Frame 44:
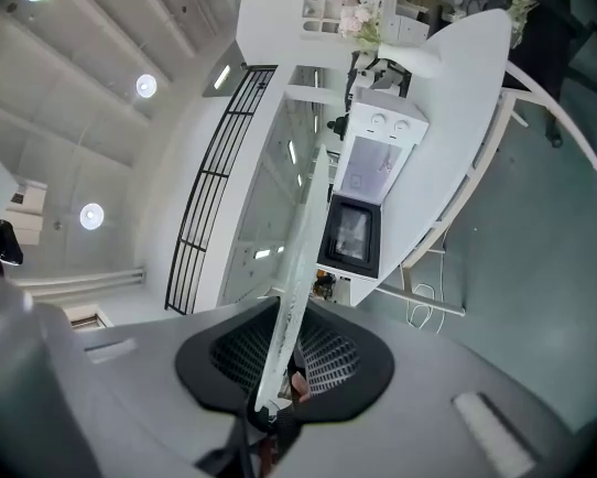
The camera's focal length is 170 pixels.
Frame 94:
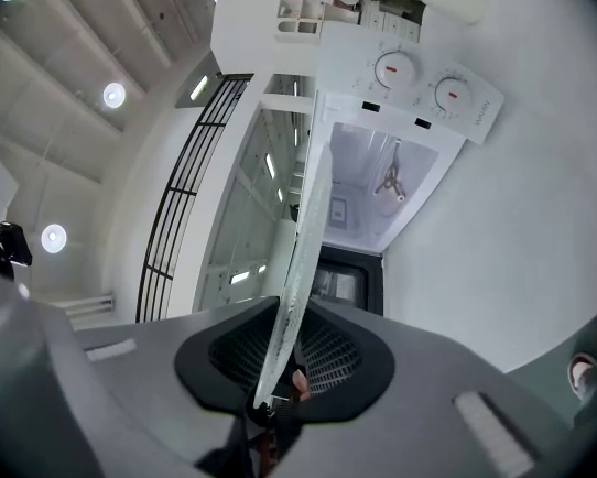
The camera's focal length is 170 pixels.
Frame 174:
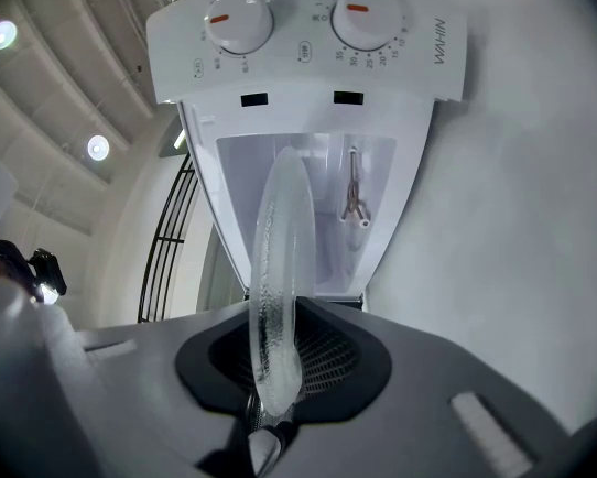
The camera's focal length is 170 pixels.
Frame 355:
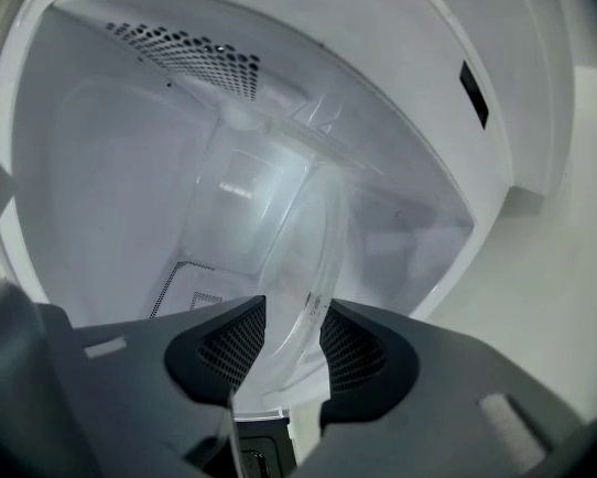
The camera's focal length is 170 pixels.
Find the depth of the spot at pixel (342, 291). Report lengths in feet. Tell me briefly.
0.5 feet from the camera.
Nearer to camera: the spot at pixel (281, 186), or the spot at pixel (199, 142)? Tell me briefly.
It's the spot at pixel (199, 142).
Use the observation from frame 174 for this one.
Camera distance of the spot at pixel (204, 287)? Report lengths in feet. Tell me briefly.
It's 7.9 feet away.
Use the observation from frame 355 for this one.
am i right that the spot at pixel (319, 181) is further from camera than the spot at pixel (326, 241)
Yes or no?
Yes
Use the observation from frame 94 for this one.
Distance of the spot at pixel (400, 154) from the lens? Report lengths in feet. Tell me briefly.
I'd estimate 1.1 feet.
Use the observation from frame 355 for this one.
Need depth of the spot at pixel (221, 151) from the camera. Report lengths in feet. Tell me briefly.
Somewhere near 0.8 feet.
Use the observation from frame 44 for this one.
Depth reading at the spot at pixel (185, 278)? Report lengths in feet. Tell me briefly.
Roughly 10.0 feet.
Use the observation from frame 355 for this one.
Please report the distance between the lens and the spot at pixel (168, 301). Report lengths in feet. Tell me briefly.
Its depth is about 0.7 feet.
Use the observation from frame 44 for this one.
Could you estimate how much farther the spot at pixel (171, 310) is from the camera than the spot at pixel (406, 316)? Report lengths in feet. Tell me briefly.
Something like 5.6 feet.
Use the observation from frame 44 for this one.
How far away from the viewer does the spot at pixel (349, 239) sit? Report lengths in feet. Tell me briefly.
The spot at pixel (349, 239) sits about 2.2 feet away.
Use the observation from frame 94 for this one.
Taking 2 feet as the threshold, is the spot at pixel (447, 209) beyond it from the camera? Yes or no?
No
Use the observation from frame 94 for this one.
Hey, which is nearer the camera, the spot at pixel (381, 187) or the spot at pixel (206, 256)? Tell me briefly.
I'd say the spot at pixel (381, 187).
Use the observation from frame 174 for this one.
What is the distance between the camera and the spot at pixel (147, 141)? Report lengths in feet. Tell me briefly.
Around 9.9 feet.
